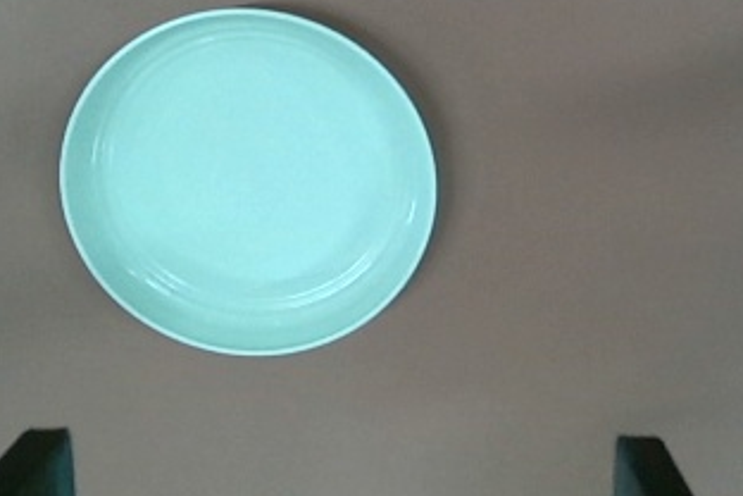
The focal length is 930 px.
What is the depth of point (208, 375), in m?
0.55
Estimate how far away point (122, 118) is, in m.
0.49
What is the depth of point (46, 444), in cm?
14.1
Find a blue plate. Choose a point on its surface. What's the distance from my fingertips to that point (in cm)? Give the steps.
Where the fingertips would meet: pixel (352, 456), depth ≈ 16.4 cm
Blue plate: pixel (246, 170), depth ≈ 50.2 cm
Ahead = object depth - fingertip depth = 50.2 - 16.4 = 33.8 cm
Right of the fingertips ≈ -8.0 cm
Down from the fingertips ≈ -3.3 cm
Total distance = √(ahead² + right² + down²) = √(33.8² + (-8.0)² + (-3.3)²) = 34.9 cm
